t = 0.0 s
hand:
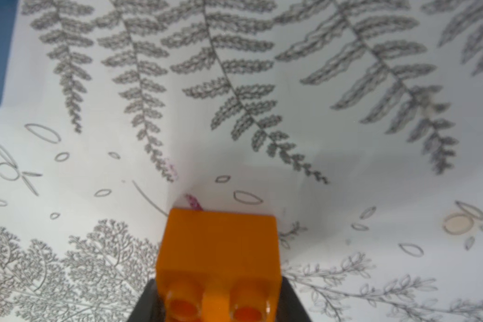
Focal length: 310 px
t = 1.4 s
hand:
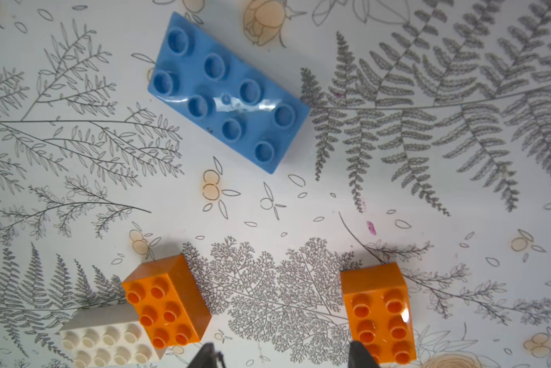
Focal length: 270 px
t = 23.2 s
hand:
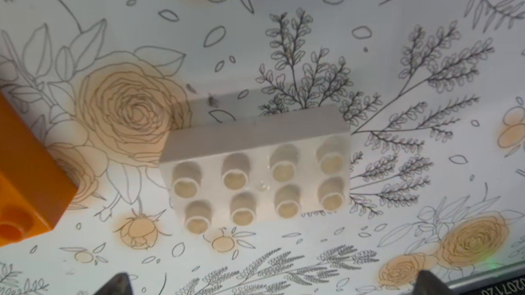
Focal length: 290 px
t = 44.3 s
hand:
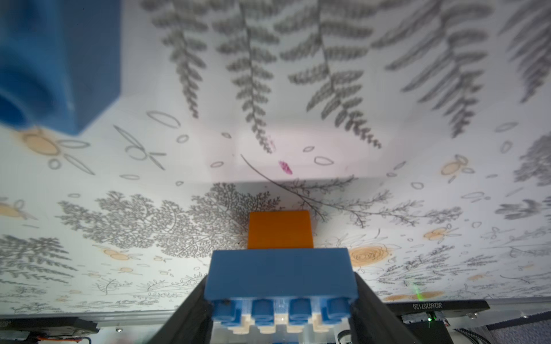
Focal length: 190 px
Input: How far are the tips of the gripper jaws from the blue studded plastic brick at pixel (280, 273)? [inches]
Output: About 0.8in.
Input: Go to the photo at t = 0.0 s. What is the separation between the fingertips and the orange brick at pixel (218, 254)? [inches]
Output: About 0.8in.
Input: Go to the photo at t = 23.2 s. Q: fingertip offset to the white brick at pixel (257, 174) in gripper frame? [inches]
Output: Left by 0.2in / up by 1.1in / forward by 0.7in.
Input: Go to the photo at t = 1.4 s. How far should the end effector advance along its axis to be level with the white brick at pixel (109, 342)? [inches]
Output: About 2.0in.
